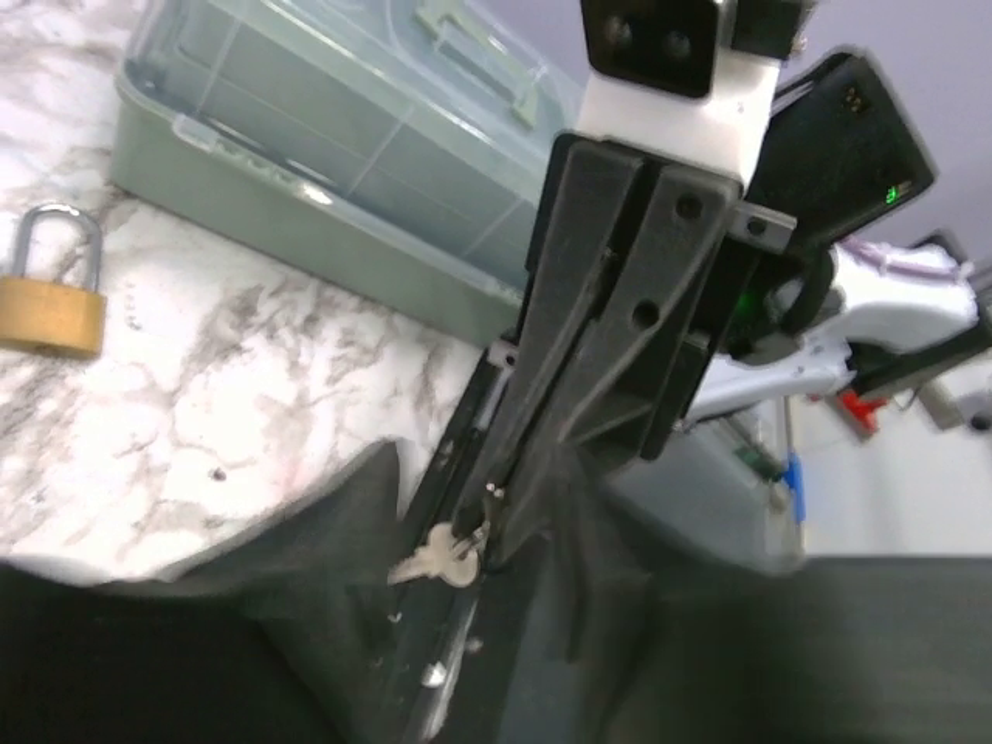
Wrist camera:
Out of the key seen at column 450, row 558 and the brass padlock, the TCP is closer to the key.
